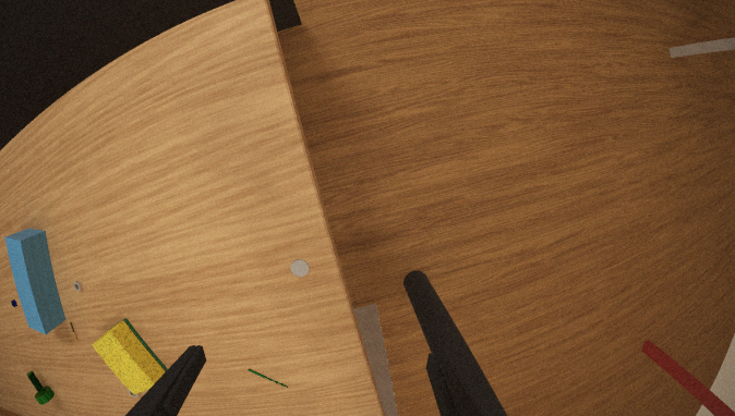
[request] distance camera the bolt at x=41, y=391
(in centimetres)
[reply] 30.5 cm
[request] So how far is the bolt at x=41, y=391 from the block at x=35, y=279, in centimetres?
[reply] 34.0 cm
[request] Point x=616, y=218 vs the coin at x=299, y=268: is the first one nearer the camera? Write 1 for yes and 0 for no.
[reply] 0
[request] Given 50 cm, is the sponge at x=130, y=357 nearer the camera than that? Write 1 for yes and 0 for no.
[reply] 1
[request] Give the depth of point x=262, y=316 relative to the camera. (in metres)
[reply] 0.324 m
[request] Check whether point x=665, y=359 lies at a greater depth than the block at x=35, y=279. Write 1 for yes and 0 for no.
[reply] 1
